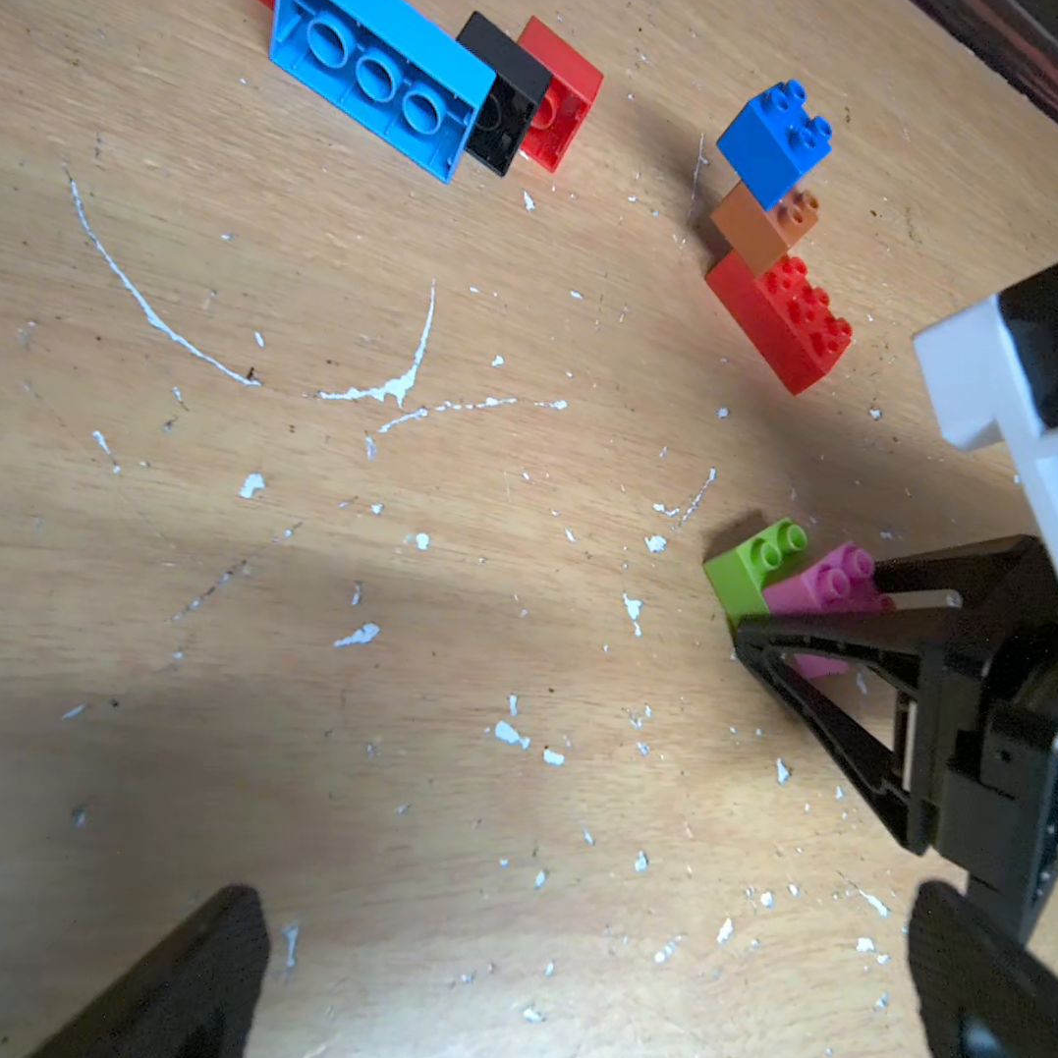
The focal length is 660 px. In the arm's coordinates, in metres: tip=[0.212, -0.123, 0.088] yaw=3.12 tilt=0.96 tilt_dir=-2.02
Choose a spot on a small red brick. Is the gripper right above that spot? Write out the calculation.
Small red brick: pixel (560, 95)
Going straight down, the gripper lands at: (399, 874)
Gap right in the image: about 0.029 m
Gap up in the image: about 0.241 m
Image right, in the arm's axes = (cos(yaw), sin(yaw)) = (cos(3.12), sin(3.12)) = (-1.000, 0.022)
Image up, in the arm's axes = (-sin(yaw), cos(yaw)) = (-0.022, -1.000)
Move = gap right * image right + gap up * image up = 0.029 * (-1.000, 0.022) + 0.241 * (-0.022, -1.000) = (-0.034, -0.240) m
New position = tip + move = (0.212, -0.123) + (-0.034, -0.240) = (0.178, -0.363) m
Length of the move = sqrt((-0.034)^2 + (-0.240)^2) = 0.242 m
Lined up (within 0.02 m)? 0.242 >= 0.02, so no
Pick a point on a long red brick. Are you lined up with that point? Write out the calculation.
Long red brick: pixel (779, 321)
Going straight down, the gripper lands at: (399, 874)
Gap right in the image: about 0.139 m
Gap up in the image: about 0.194 m
Image right, in the arm's axes = (cos(yaw), sin(yaw)) = (cos(3.12), sin(3.12)) = (-1.000, 0.022)
Image up, in the arm's axes = (-sin(yaw), cos(yaw)) = (-0.022, -1.000)
Move = gap right * image right + gap up * image up = 0.139 * (-1.000, 0.022) + 0.194 * (-0.022, -1.000) = (-0.143, -0.191) m
New position = tip + move = (0.212, -0.123) + (-0.143, -0.191) = (0.069, -0.314) m
Length of the move = sqrt((-0.143)^2 + (-0.191)^2) = 0.239 m
Lined up (within 0.02 m)? 0.239 >= 0.02, so no
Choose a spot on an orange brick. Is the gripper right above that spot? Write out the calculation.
Orange brick: pixel (763, 220)
Going straight down, the gripper lands at: (399, 874)
Gap right in the image: about 0.113 m
Gap up in the image: about 0.216 m
Image right, in the arm's axes = (cos(yaw), sin(yaw)) = (cos(3.12), sin(3.12)) = (-1.000, 0.022)
Image up, in the arm's axes = (-sin(yaw), cos(yaw)) = (-0.022, -1.000)
Move = gap right * image right + gap up * image up = 0.113 * (-1.000, 0.022) + 0.216 * (-0.022, -1.000) = (-0.118, -0.214) m
New position = tip + move = (0.212, -0.123) + (-0.118, -0.214) = (0.094, -0.337) m
Length of the move = sqrt((-0.118)^2 + (-0.214)^2) = 0.244 m
Lined up (within 0.02 m)? 0.244 >= 0.02, so no
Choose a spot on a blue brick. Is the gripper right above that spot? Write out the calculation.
Blue brick: pixel (776, 139)
Going straight down, the gripper lands at: (399, 874)
Gap right in the image: about 0.100 m
Gap up in the image: about 0.227 m
Image right, in the arm's axes = (cos(yaw), sin(yaw)) = (cos(3.12), sin(3.12)) = (-1.000, 0.022)
Image up, in the arm's axes = (-sin(yaw), cos(yaw)) = (-0.022, -1.000)
Move = gap right * image right + gap up * image up = 0.100 * (-1.000, 0.022) + 0.227 * (-0.022, -1.000) = (-0.105, -0.225) m
New position = tip + move = (0.212, -0.123) + (-0.105, -0.225) = (0.107, -0.348) m
Length of the move = sqrt((-0.105)^2 + (-0.225)^2) = 0.248 m
Lined up (within 0.02 m)? 0.248 >= 0.02, so no
